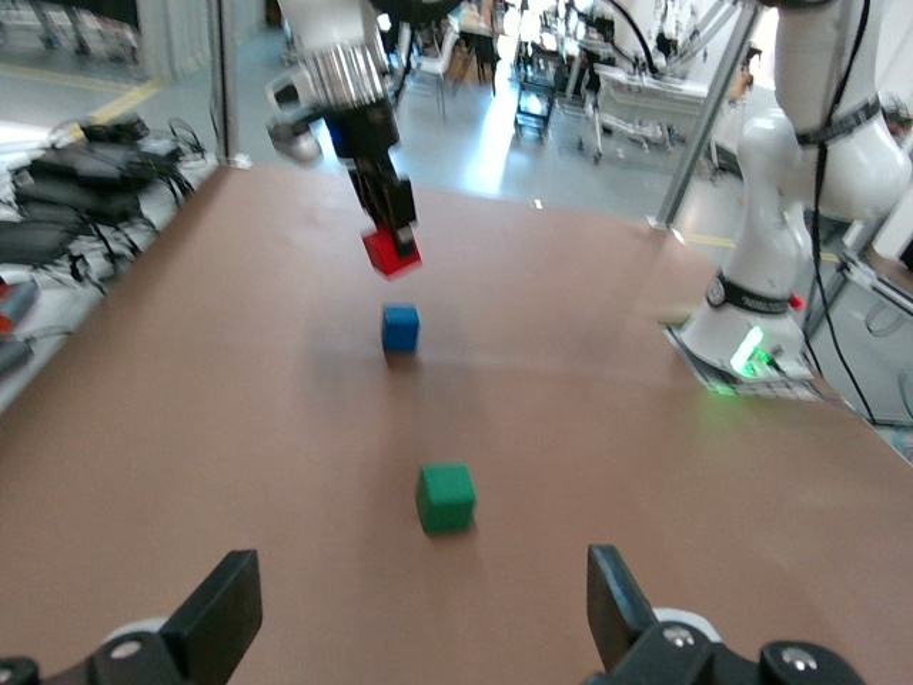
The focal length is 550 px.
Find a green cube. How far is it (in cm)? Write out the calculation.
Position in the image: (445, 495)
Endpoints: (443, 464), (448, 530)
Size in pixels = √((448 − 443)² + (530 − 464)²) = 66 px
Real size ≈ 6.7 cm
Distance from the camera = focal length × real size / size in pixels = 550 × 6.7 / 66 = 55.8 cm
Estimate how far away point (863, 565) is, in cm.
64.1
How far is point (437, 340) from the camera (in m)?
0.877
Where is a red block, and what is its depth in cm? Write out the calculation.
Position in the image: (388, 263)
Endpoints: (381, 227), (402, 272)
Size in pixels = √((402 − 381)² + (272 − 227)²) = 50 px
Real size ≈ 5.6 cm
Distance from the camera = focal length × real size / size in pixels = 550 × 5.6 / 50 = 61.6 cm
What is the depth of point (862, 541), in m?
0.675
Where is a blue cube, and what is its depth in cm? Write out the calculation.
Position in the image: (401, 317)
Endpoints: (400, 304), (400, 351)
Size in pixels = 351 − 304 = 47 px
Real size ≈ 7.0 cm
Distance from the camera = focal length × real size / size in pixels = 550 × 7.0 / 47 = 81.9 cm
